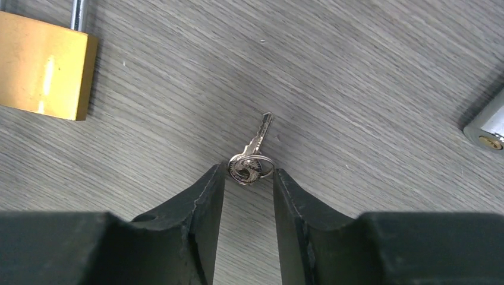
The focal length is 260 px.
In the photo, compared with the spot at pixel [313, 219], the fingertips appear higher.
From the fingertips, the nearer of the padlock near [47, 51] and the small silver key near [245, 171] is the small silver key.
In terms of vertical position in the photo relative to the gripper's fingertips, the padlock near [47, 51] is further up.
